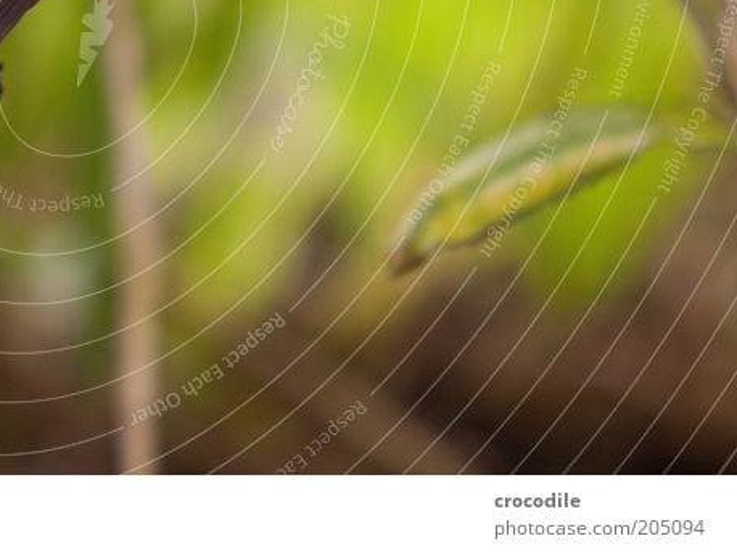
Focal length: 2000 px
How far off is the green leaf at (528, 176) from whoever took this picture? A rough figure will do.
Roughly 18 inches from the viewpoint.
